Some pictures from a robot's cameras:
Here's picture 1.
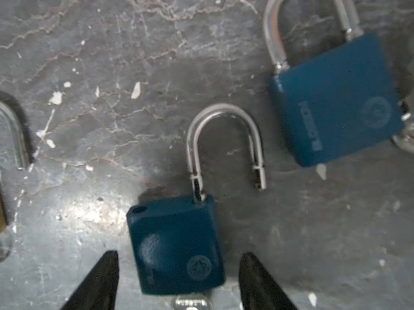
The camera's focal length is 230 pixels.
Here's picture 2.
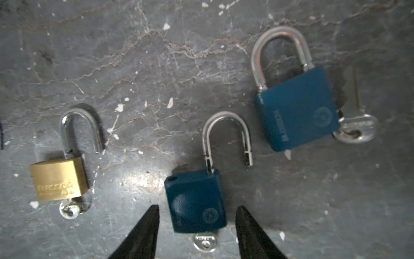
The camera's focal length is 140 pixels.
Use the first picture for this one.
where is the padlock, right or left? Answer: right
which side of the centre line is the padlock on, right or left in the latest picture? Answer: right
